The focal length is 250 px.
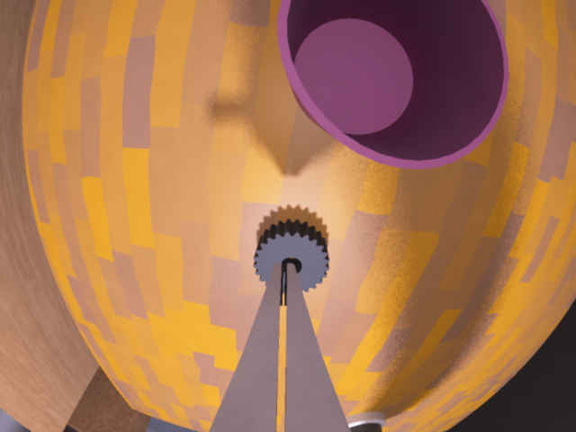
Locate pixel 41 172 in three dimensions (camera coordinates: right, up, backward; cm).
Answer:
(-27.4, 4.9, -18.1)

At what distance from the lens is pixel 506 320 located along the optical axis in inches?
9.36

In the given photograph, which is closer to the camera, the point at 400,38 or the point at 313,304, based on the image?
the point at 400,38

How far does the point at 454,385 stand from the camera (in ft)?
1.003

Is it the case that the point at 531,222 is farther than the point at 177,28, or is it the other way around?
the point at 531,222

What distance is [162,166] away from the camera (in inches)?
6.93

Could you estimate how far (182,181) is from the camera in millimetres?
181

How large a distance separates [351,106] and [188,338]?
29.0cm

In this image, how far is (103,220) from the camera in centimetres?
19.9

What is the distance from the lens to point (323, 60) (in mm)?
139

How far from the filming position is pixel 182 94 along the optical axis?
0.506 ft

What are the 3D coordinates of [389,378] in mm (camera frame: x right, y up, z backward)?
(141, -227, -280)

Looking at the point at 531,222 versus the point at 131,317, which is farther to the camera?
the point at 131,317

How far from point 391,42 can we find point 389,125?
59mm

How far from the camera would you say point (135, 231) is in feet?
0.661

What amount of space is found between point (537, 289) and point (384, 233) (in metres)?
0.287

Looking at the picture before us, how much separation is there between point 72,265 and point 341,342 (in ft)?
1.105
